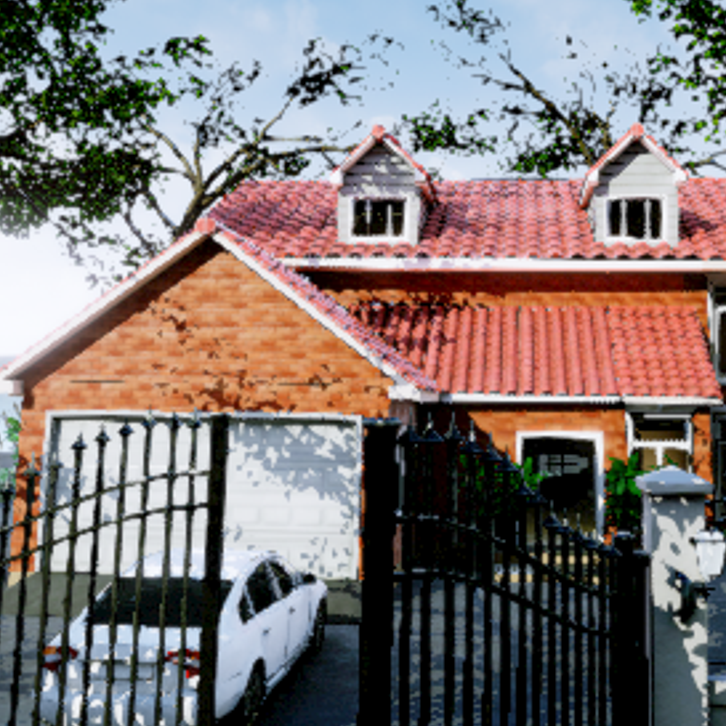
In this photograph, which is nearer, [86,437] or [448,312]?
[86,437]

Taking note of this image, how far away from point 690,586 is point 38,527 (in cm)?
1165

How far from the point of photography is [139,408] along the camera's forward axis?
14.4 meters

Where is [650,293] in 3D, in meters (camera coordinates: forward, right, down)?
(18.74, 6.64, -1.62)

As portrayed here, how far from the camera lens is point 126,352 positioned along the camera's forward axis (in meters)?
14.5

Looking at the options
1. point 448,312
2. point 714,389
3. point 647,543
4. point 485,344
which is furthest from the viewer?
point 448,312

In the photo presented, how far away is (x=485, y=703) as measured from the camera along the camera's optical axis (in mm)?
4198

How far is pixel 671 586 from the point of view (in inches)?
219

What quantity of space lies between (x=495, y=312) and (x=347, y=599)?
8.39 m

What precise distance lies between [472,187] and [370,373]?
39.1 ft

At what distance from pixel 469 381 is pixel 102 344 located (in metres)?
7.02

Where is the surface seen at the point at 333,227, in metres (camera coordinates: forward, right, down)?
(21.13, -0.61, -3.43)

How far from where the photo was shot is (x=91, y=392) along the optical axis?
1455 cm

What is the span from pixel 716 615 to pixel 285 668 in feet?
22.3

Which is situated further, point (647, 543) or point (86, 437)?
point (86, 437)

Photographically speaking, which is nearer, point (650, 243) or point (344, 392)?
point (344, 392)

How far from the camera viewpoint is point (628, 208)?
1917 cm

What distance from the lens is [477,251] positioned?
1923 centimetres

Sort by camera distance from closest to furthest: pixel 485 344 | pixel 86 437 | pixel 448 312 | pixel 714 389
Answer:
1. pixel 86 437
2. pixel 714 389
3. pixel 485 344
4. pixel 448 312

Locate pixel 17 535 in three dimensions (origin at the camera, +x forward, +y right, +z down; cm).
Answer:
(1464, -538, 267)

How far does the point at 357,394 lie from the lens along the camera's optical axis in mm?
13759

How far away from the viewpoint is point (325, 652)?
35.8 ft

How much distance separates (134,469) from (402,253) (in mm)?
8223
